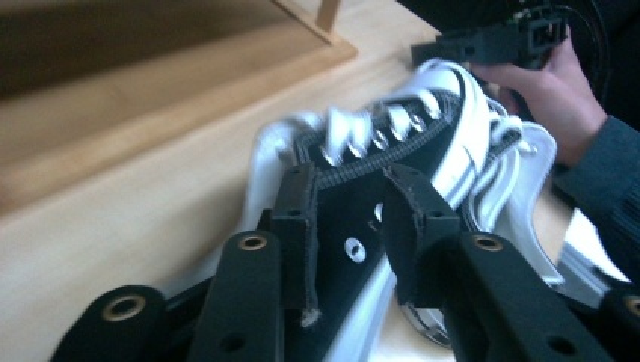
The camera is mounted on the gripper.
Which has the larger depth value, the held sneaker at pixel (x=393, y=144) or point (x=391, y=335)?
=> point (x=391, y=335)
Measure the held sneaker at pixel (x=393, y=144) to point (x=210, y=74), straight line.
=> 0.177 metres
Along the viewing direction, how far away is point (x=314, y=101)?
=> 0.285 metres
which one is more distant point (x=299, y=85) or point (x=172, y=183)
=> point (x=299, y=85)
